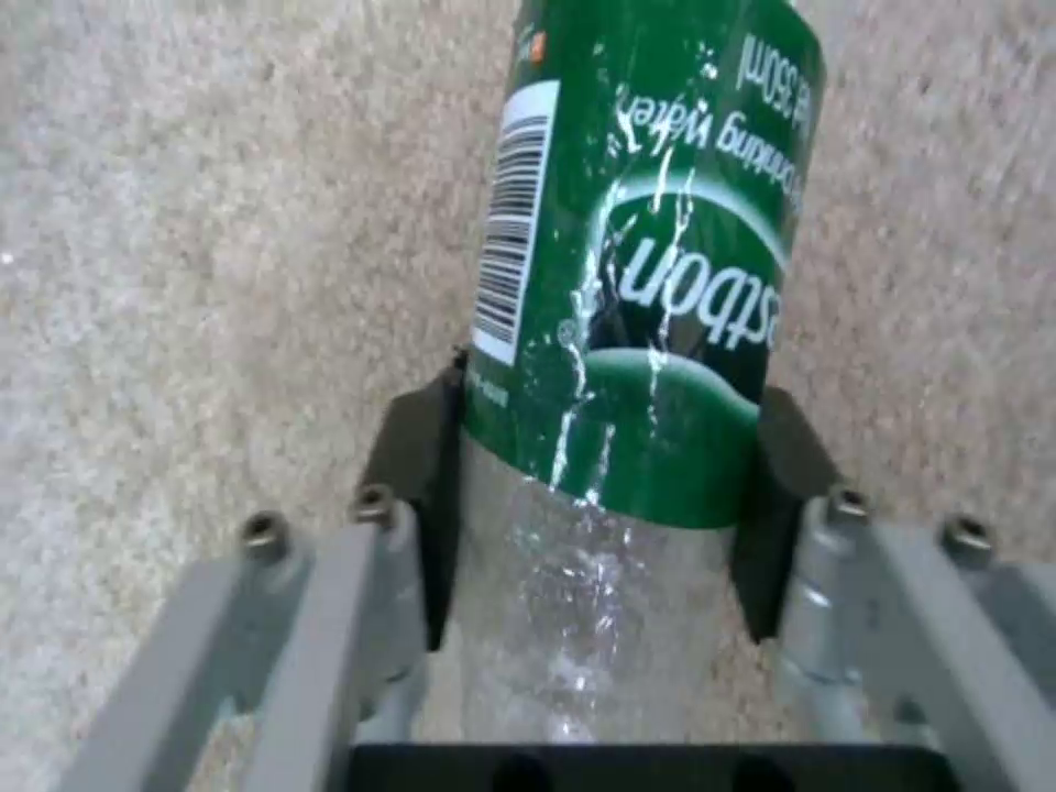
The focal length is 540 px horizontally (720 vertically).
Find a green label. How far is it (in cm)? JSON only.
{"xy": [661, 117], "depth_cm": 8.4}
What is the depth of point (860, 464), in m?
0.132
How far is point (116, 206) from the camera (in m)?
0.144
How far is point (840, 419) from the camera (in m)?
0.133
